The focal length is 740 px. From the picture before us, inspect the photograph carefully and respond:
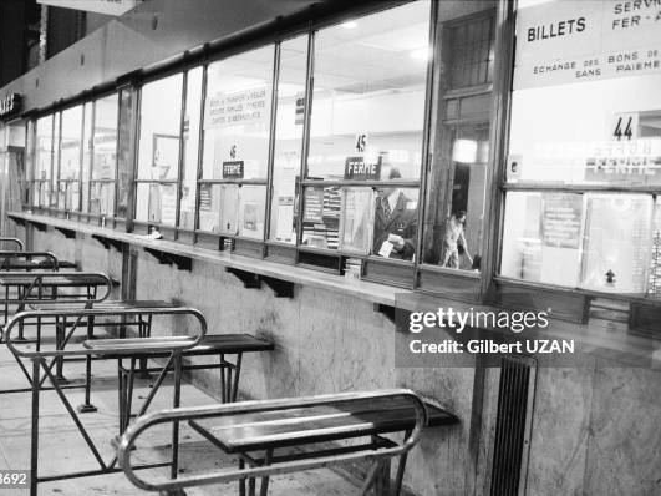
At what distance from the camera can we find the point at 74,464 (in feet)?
15.3

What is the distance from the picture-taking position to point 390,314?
4.23m

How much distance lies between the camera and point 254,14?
5.71 metres

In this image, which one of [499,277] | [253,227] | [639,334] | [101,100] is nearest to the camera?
[639,334]

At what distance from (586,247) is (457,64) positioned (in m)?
1.25

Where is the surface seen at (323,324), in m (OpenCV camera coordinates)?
(-0.05, 0.51, 4.95)

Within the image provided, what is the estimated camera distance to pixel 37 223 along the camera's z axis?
42.2 ft

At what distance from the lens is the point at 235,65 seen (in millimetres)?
6612

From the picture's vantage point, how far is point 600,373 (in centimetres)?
319

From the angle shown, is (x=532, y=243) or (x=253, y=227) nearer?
(x=532, y=243)

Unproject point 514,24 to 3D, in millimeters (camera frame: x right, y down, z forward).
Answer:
(927, -1124, 3742)

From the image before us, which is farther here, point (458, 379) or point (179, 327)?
point (179, 327)

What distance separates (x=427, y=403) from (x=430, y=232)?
94 centimetres

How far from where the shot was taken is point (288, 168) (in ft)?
18.5

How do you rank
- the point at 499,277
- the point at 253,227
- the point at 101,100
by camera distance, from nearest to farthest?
the point at 499,277, the point at 253,227, the point at 101,100

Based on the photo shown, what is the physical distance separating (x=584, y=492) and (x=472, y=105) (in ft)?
6.53

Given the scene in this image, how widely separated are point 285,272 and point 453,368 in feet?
5.07

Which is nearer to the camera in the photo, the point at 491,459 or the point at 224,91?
the point at 491,459

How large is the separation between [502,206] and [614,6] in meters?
1.05

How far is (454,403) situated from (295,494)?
115 centimetres

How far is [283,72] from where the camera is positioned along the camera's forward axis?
5807 mm

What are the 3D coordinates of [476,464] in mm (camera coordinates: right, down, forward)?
(732, 1085, 3737)

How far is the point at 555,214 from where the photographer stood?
3.66 m
